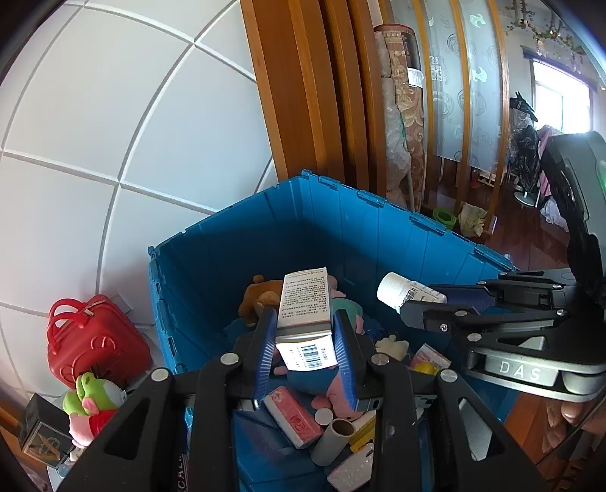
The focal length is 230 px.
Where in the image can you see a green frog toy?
(91,394)

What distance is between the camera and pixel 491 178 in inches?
90.47

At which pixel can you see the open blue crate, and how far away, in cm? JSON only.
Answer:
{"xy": [379, 227], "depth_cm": 40.7}

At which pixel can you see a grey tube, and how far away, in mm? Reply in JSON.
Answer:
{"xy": [335, 435], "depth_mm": 284}

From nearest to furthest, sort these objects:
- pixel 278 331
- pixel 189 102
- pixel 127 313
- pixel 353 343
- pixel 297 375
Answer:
pixel 353 343 < pixel 278 331 < pixel 297 375 < pixel 189 102 < pixel 127 313

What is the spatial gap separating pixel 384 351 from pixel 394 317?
3.68 inches

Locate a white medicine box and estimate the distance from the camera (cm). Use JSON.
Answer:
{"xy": [306, 303], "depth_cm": 13.2}

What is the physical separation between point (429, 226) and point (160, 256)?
483 mm

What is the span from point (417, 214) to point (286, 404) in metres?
0.385

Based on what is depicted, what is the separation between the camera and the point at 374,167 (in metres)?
0.859

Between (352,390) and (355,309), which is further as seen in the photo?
(355,309)

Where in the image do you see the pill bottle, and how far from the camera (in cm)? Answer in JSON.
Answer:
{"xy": [398, 290], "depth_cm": 15.7}

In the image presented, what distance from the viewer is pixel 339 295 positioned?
53.5cm

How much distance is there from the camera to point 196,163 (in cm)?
55.8

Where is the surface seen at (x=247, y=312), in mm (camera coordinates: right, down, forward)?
(-127, 128, 512)

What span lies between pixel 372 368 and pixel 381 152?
951 millimetres

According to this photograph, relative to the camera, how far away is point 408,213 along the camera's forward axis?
0.341 meters

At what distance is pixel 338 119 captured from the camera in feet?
2.200

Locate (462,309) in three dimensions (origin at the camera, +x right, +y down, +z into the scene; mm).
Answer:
(91, 30, 107)

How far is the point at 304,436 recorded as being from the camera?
0.295m

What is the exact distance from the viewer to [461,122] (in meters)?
0.861

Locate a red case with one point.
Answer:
[91, 337]

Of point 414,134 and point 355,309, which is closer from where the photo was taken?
point 355,309
